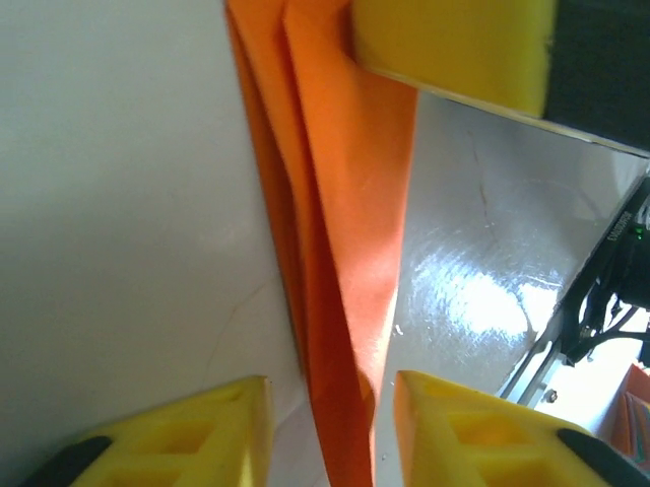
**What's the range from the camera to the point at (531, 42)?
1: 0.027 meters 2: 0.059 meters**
2: 0.059 meters

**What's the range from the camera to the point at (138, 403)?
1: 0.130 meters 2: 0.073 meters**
2: 0.073 meters

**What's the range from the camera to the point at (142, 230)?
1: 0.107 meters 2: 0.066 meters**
2: 0.066 meters

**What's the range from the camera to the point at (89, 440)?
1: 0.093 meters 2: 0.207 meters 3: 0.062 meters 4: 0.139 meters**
3: 0.062 meters

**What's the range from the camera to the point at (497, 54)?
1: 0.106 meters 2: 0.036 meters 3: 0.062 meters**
3: 0.062 meters

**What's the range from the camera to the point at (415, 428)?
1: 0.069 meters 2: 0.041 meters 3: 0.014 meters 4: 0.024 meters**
1: 0.069 meters

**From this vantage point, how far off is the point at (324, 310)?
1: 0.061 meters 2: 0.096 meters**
2: 0.096 meters

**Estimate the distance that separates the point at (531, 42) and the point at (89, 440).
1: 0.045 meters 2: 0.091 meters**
2: 0.091 meters

